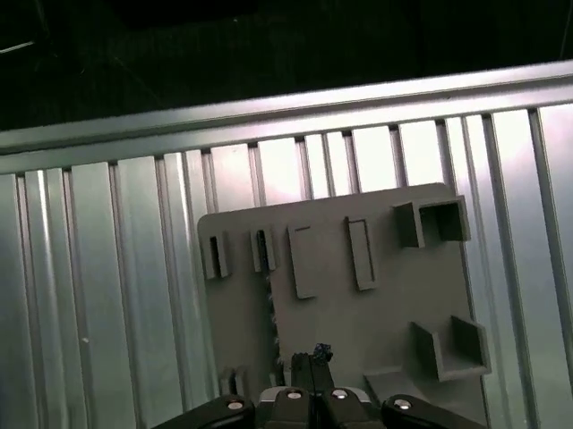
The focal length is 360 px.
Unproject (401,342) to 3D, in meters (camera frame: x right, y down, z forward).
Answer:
(0.092, 0.100, 0.283)

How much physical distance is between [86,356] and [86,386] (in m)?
0.025

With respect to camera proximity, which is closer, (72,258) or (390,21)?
(72,258)

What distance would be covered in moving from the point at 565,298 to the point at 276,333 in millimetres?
241

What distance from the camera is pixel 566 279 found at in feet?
0.953

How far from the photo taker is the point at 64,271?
0.951ft

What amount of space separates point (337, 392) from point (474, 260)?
226 millimetres

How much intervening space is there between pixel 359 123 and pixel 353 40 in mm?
924

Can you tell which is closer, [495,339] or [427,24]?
[495,339]

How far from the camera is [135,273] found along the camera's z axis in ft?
0.953

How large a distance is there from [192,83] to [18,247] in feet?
3.001

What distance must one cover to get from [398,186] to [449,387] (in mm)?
167

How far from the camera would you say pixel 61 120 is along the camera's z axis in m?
1.093

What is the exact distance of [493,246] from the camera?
11.50 inches

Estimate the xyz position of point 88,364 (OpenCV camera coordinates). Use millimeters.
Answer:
(-163, 120, 287)

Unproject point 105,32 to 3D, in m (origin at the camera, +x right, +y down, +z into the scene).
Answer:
(-0.571, -0.585, 1.101)

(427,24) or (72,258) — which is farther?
(427,24)

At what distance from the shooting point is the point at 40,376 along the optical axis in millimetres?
286

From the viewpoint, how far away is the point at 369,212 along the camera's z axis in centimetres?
28.7

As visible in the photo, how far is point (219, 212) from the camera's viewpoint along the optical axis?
0.942ft

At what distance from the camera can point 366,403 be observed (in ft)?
0.367
